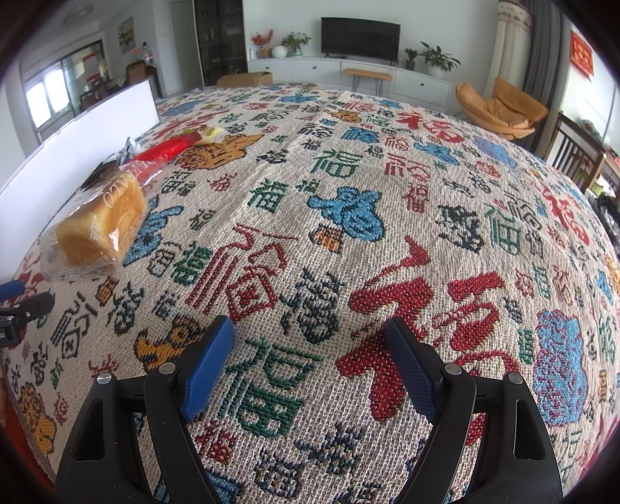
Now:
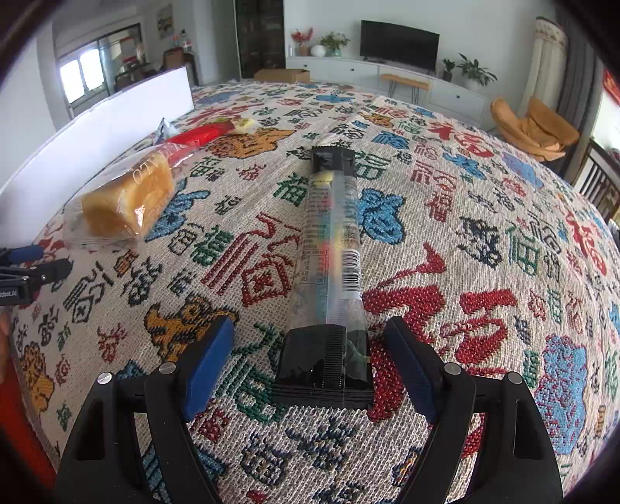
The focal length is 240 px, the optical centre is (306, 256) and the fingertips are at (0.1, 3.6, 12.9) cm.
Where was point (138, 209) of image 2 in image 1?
[113, 234]
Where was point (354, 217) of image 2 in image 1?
[332, 217]
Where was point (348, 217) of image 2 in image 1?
[326, 218]
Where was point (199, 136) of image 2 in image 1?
[166, 150]
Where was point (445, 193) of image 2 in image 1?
[420, 183]
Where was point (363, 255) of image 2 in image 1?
[345, 255]
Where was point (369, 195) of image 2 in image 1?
[345, 194]
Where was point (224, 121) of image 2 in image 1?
[190, 132]
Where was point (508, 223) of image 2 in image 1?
[486, 206]
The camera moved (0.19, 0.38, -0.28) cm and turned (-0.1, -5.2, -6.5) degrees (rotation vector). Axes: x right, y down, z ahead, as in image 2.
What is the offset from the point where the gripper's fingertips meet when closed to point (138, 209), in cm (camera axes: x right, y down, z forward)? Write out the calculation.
In image 1: (113, 234)
Lens distortion: too large to triangulate
Depth by eye: about 14.1 cm
Right of the camera: about -12.2 cm
Down from the camera: about -3.4 cm
From the fingertips = (right, down, depth) - fingertips = (-12.2, -3.4, 14.1) - (0.1, 3.6, 12.9) = (-12.3, -7.0, 1.2) cm
Between the fingers? no
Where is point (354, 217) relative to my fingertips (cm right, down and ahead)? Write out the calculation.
In image 1: (332, 217)
Lens distortion: small
Corrected for the turn = (332, 217) rotated by (0.1, 5.2, 6.5) degrees = (359, 220)
Disparity in x = 359 - 354 = 5 px, too small to triangulate
Depth by eye: about 15.7 cm
Right of the camera: about 3.2 cm
Down from the camera: about -2.7 cm
From the fingertips = (right, down, depth) - fingertips = (3.2, -2.7, 15.7) - (0.1, 3.6, 12.9) = (3.1, -6.3, 2.8) cm
Between the fingers? no
